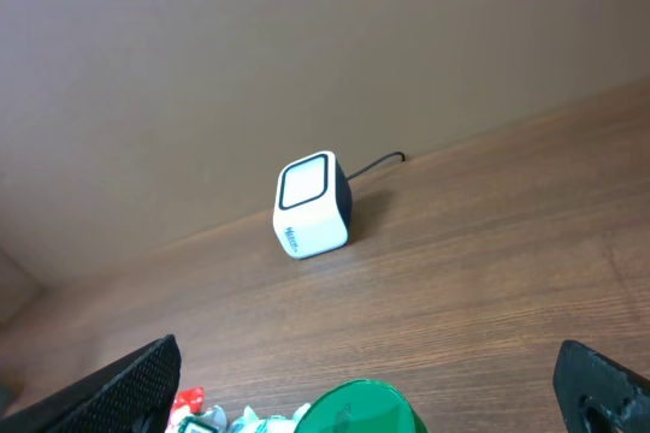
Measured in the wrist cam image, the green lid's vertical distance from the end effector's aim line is 0.09m down.
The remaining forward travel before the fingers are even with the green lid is 0.06m.
